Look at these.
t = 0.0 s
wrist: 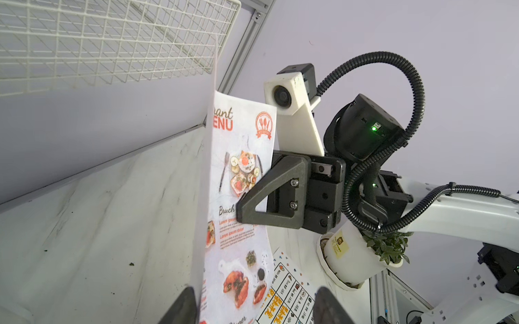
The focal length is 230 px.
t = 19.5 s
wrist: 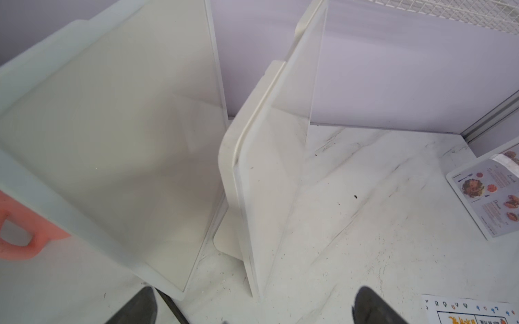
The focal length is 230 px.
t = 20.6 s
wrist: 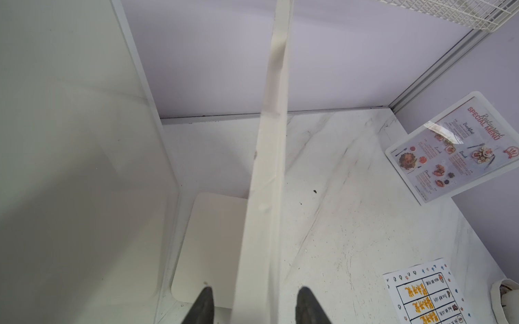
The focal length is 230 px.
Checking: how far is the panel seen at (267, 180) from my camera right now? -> ~7.7 centimetres
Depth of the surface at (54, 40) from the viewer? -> ~10.4 centimetres
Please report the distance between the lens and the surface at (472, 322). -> ~46.2 centimetres
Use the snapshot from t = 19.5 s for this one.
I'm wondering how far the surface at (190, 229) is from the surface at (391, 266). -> ~37.0 centimetres
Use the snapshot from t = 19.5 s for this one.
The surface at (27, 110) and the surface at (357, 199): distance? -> ~50.2 centimetres
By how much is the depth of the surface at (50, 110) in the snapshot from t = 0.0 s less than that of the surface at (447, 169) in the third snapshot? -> 20.1 centimetres
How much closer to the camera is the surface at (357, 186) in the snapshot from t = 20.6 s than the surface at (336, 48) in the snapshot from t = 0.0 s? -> 10.5 centimetres
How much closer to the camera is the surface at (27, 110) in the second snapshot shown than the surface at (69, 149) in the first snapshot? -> 30.9 centimetres
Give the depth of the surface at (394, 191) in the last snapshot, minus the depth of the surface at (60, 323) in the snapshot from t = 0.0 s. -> 27.7 centimetres
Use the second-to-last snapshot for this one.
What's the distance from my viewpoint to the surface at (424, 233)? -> ~47.8 centimetres
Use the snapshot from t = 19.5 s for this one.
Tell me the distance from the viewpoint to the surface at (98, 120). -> ~14.3 centimetres
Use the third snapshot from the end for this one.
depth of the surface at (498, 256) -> ~34.3 centimetres
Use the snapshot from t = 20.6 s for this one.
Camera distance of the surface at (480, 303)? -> ~49.6 centimetres
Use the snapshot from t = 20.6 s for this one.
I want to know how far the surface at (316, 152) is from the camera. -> ~53.5 centimetres
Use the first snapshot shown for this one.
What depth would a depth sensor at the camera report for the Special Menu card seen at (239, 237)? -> ~18.7 centimetres
